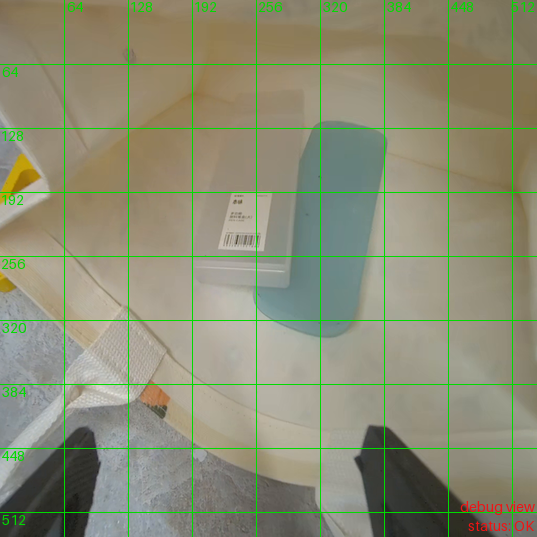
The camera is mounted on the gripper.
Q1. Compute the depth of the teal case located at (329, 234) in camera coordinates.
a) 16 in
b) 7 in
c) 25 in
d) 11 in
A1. d

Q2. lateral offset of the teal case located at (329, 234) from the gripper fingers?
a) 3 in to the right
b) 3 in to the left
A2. a

